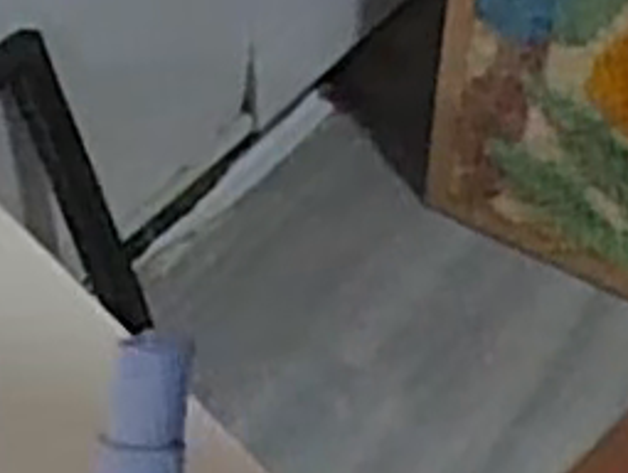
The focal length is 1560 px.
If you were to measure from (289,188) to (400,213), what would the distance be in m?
0.077

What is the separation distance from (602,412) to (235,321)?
226mm

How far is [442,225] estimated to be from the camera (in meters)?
1.050

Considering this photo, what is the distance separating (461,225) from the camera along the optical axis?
1.049 meters

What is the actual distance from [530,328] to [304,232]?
6.66 inches

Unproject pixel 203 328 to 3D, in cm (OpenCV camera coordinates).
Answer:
(-6.4, 5.4, 92.9)

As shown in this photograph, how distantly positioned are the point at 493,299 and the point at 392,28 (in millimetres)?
227

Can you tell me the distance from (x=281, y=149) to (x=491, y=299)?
18.8cm

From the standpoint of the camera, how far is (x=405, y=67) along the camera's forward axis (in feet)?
3.656

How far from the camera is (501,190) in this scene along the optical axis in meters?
0.998

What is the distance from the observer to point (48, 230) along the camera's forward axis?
787 millimetres

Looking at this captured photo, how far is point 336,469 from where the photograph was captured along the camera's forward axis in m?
0.879

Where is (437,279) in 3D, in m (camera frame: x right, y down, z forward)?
(0.080, 0.028, 1.008)

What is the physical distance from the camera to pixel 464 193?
103.1 centimetres

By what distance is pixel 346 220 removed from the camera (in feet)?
3.484

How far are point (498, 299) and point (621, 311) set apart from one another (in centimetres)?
7.9

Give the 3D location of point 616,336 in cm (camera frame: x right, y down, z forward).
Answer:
(18.8, 6.3, 96.3)

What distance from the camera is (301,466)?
2.868 feet
